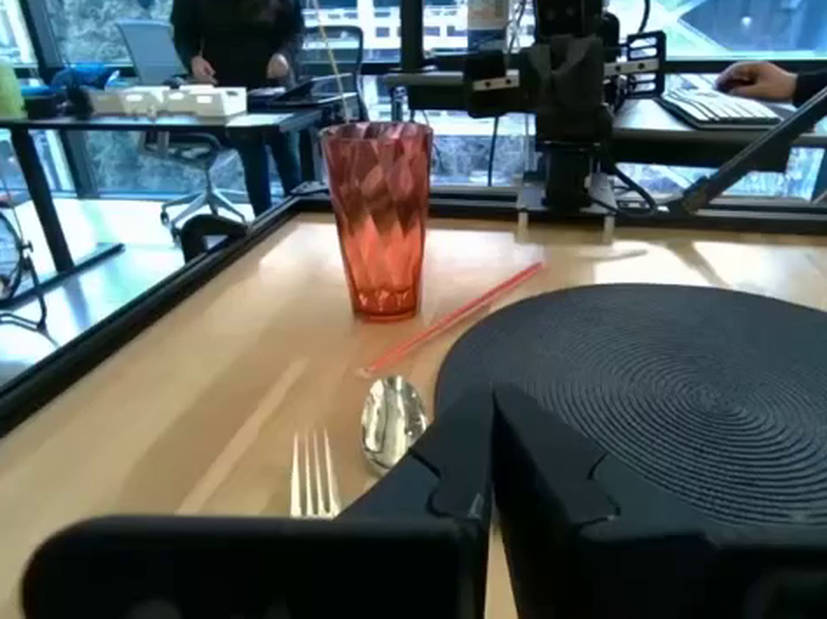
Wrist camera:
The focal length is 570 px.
Which way to the red straw from the tool tip, left or right?
Answer: Left
how far is the hand from the spoon at the finger tips
Answer: ~254mm
Along the hand's up/down axis, how far is the cup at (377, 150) from the gripper's pointing line?
Answer: Up: 22mm
